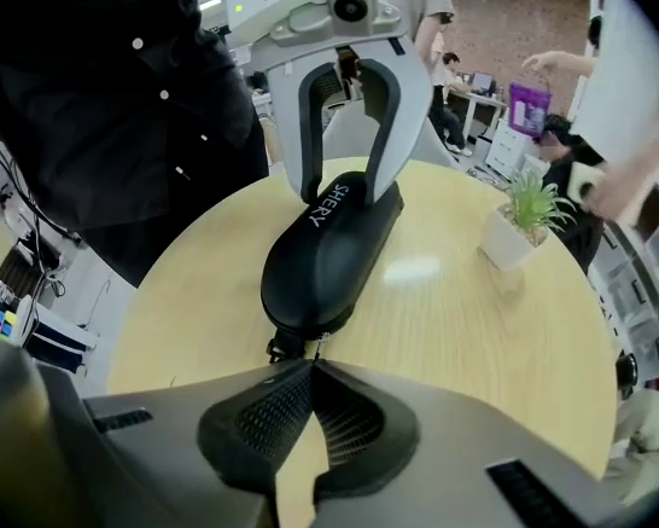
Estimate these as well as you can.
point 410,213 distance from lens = 20.3 cm
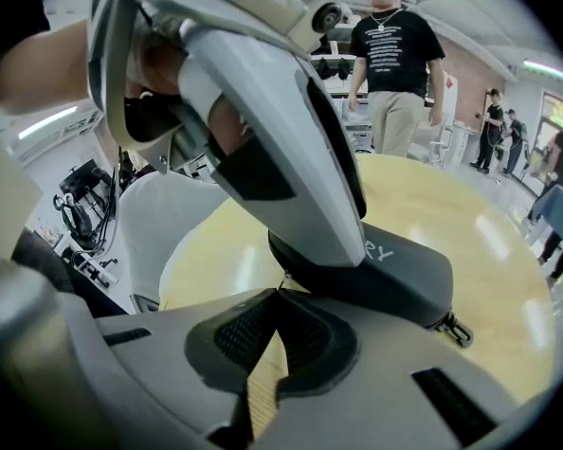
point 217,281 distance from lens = 14.8 cm
